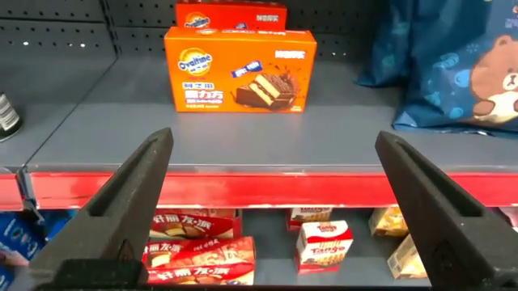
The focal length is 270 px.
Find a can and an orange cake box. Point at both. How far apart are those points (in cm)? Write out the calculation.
Can: pixel (14, 124), depth ≈ 31.0 cm
Orange cake box: pixel (239, 69), depth ≈ 31.7 cm
Offset in the image plane ≈ 26.9 cm
Depth offset = 31.7 - 31.0 = 0.7 cm
Straight-line distance = √(offset in the image plane² + depth offset²) = √(26.9² + 0.7²) = 26.9 cm
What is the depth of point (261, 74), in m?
0.323
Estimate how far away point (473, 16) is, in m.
0.295
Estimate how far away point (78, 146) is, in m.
0.298
